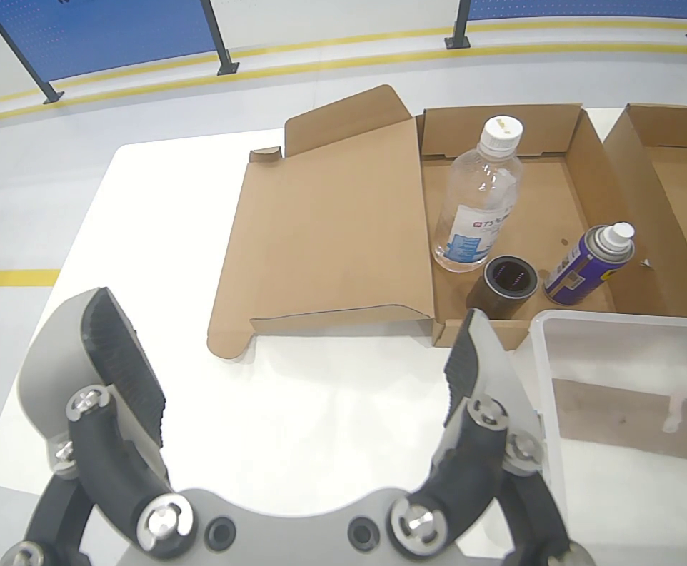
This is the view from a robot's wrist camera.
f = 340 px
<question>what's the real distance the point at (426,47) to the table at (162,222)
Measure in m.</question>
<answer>2.26</answer>
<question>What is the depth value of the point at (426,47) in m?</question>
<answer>2.15</answer>
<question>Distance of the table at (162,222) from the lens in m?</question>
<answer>0.51</answer>
